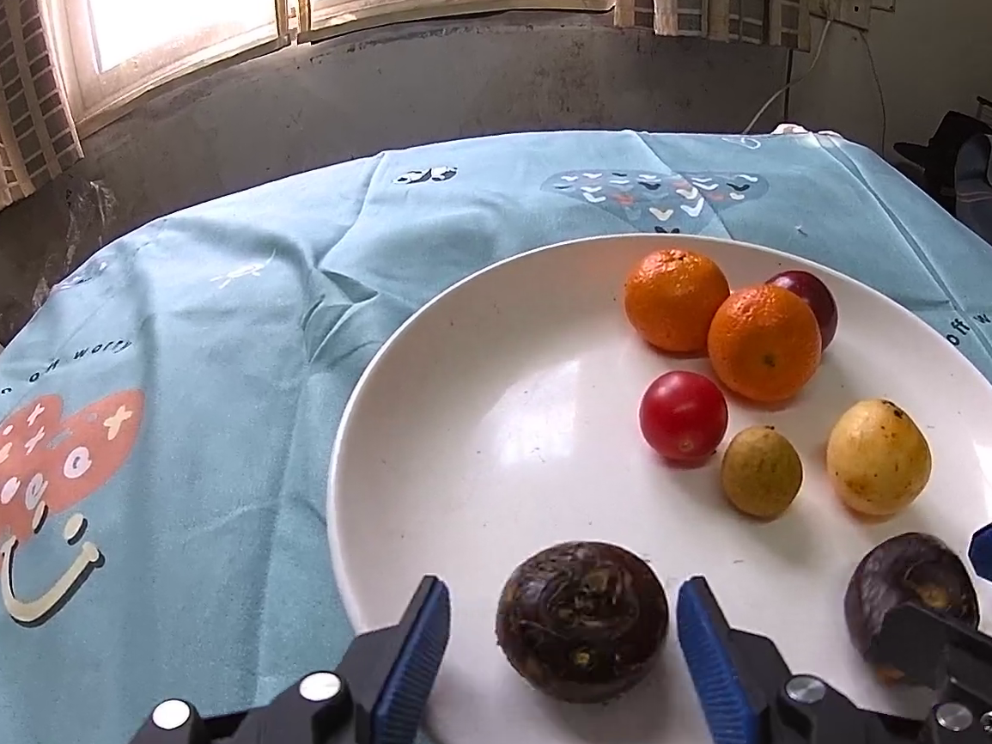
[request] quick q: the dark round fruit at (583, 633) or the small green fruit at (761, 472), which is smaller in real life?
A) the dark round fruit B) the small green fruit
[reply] B)
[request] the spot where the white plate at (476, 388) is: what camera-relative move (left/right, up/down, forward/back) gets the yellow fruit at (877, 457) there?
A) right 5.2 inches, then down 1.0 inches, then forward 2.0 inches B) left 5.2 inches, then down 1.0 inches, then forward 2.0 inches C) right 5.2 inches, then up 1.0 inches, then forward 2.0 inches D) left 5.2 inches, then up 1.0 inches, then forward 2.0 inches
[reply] D)
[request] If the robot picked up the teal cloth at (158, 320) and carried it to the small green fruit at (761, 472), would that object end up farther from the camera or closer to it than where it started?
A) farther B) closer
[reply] B)
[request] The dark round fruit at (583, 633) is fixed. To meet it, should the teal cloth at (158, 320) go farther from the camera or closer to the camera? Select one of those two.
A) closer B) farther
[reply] A)
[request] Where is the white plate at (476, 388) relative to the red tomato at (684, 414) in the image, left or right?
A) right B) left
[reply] B)
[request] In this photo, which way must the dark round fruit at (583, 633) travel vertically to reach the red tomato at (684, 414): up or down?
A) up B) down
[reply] A)
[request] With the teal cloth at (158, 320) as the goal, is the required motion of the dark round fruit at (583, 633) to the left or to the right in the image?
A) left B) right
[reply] A)
